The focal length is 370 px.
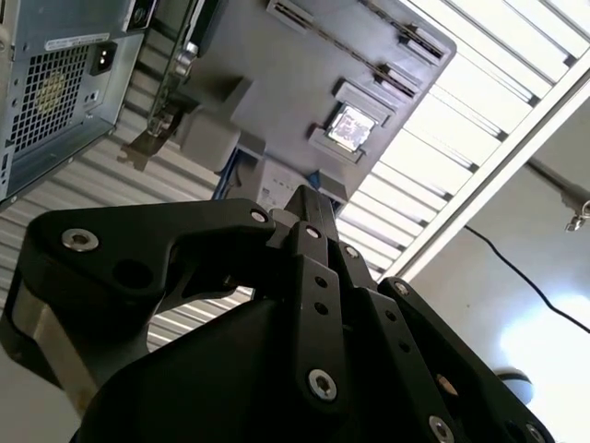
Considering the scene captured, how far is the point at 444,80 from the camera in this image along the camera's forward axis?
33.1 centimetres

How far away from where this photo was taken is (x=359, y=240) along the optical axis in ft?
1.400

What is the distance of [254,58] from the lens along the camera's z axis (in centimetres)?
31.8

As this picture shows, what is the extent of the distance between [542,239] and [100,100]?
1.416 m

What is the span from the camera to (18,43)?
16.6 centimetres

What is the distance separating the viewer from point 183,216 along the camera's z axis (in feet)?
0.305

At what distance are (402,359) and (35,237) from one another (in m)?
0.075

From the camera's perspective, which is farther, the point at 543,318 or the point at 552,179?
the point at 543,318

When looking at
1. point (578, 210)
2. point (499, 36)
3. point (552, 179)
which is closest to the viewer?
point (499, 36)

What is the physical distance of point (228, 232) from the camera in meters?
0.098

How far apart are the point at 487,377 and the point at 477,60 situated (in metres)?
0.318

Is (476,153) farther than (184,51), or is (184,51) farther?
(476,153)

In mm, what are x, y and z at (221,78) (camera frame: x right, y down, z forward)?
(-65, -128, 327)

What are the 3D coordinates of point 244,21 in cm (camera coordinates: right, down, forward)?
(-4.1, -16.6, 30.2)

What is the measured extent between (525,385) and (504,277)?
798 mm

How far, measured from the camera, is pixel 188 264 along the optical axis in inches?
3.72

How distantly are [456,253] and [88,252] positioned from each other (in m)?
1.473

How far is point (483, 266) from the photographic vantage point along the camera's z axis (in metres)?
1.413

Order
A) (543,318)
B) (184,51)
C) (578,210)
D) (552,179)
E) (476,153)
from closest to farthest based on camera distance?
(184,51) → (476,153) → (578,210) → (552,179) → (543,318)

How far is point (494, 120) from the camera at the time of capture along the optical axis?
35.0 centimetres

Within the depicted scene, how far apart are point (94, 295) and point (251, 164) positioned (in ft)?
0.889

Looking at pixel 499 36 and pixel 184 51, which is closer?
pixel 184 51

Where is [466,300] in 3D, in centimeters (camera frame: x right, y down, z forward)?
(71.7, 33.2, 151.2)
